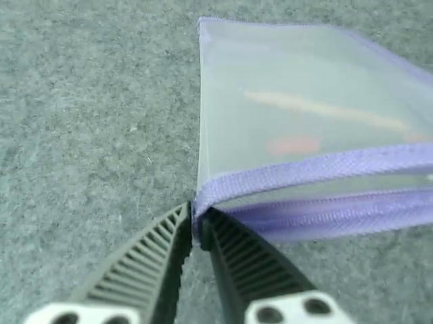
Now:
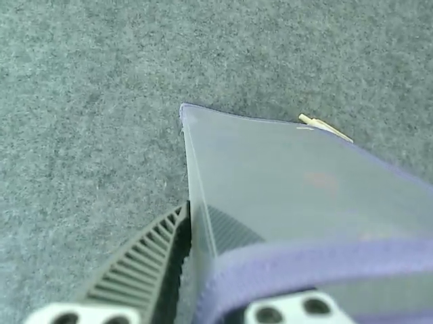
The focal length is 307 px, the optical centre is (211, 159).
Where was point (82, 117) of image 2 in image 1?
[2, 176]
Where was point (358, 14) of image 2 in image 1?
out of view
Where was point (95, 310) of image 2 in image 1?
on the gripper
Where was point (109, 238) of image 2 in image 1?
hidden
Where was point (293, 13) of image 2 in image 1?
out of view
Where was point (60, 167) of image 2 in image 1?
out of view
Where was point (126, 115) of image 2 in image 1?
[52, 157]
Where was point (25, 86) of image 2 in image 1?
out of view
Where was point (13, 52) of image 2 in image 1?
out of view
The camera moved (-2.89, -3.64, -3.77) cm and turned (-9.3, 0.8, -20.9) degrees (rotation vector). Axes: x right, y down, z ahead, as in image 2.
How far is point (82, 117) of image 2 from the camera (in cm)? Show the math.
Same point in image 1: (2, 176)
Lens distortion: small
With the camera's turn undone = (2, 176) rotated by (9.3, -0.8, 20.9) degrees = (8, 48)
Disparity in x = 8 - 82 = -74 px
Pixels from centre = 8 - 211 = -203 px
Depth = (focal length · move right - pixels from centre · move ahead) / disparity = (307 · (-2.89) - (-203) · (-3.77)) / (-74) = (-887.23 - 765.31) / (-74) = -1652.54 / (-74) = 22.3 cm
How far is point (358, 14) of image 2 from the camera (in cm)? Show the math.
Same point in image 1: out of view, so can't triangulate
Depth ≈ 26.6 cm
